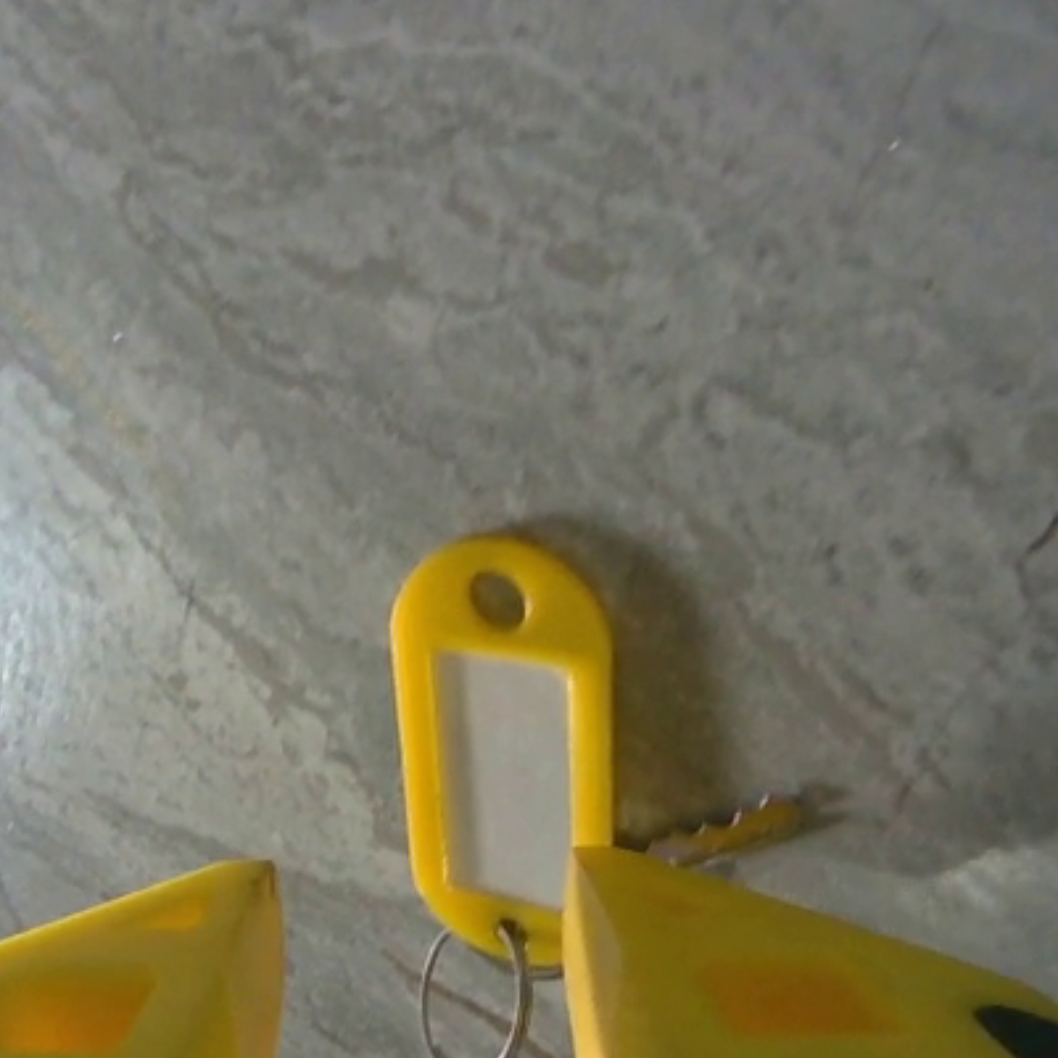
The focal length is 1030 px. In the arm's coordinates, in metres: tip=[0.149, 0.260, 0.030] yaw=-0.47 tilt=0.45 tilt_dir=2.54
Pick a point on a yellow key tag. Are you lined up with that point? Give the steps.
Yellow key tag: at (502, 737)
Going straight down, the gripper lands at: (495, 792)
Gap right in the image ≈ 0.000 m
Gap up in the image ≈ 0.007 m
Image right, in the arm's axes = (cos(yaw), sin(yaw)) = (cos(-0.47), sin(-0.47)) = (0.892, -0.453)
Image up, in the arm's axes = (-sin(yaw), cos(yaw)) = (0.453, 0.892)
Move = gap right × image right + gap up × image up = 0.000 × (0.892, -0.453) + 0.007 × (0.453, 0.892) = (0.003, 0.006) m
New position = tip + move = (0.149, 0.260) + (0.003, 0.006) = (0.152, 0.266) m
Distance to move = √(0.003² + 0.006²) = 0.007 m
Lined up (within 0.02 m)? 0.007 < 0.02, so yes
